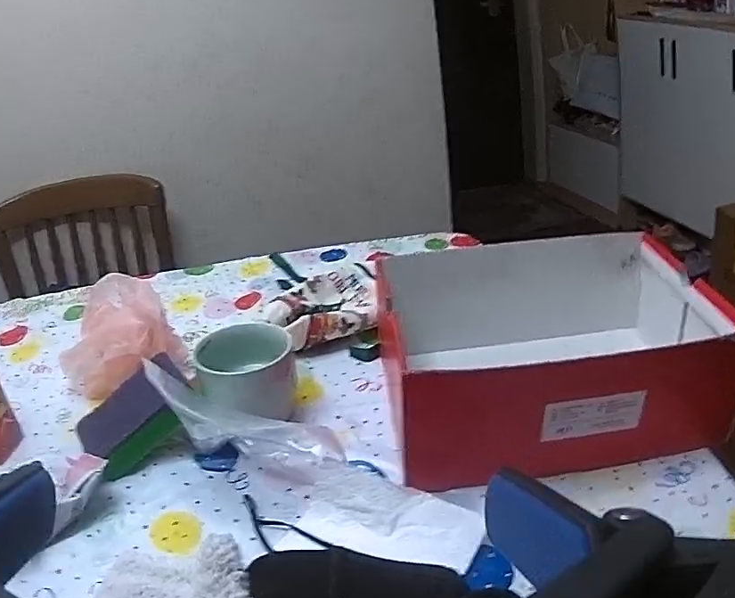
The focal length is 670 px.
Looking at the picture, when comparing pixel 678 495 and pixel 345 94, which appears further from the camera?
pixel 345 94

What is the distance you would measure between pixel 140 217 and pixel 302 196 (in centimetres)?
38.7

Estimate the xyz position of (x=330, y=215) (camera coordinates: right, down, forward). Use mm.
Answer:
(-86, -202, 1595)

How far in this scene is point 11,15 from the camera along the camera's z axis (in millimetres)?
1193

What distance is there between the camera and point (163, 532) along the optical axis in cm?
43.7

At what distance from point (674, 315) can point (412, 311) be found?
9.64 inches

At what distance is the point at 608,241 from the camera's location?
60.5cm

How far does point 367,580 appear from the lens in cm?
37.8

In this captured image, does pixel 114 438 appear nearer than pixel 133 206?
Yes

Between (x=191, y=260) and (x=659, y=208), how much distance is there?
74.78 inches

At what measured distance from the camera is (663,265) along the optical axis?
0.56m

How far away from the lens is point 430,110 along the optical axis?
157.1 cm

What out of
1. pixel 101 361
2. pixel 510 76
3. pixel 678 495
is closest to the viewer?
pixel 678 495

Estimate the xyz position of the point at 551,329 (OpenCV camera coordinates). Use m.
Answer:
(0.181, 0.029, 0.637)

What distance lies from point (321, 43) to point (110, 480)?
1198mm

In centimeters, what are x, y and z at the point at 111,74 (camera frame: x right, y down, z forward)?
(-54.6, -49.8, 131.7)

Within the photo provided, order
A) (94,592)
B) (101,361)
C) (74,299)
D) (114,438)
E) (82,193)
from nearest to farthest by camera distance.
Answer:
(94,592)
(114,438)
(101,361)
(74,299)
(82,193)

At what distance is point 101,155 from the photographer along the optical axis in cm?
137.5

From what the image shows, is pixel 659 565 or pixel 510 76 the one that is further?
pixel 510 76

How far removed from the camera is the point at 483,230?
2.92m

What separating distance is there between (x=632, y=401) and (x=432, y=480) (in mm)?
151

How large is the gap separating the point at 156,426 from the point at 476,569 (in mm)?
265

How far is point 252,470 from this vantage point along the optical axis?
50.0 cm
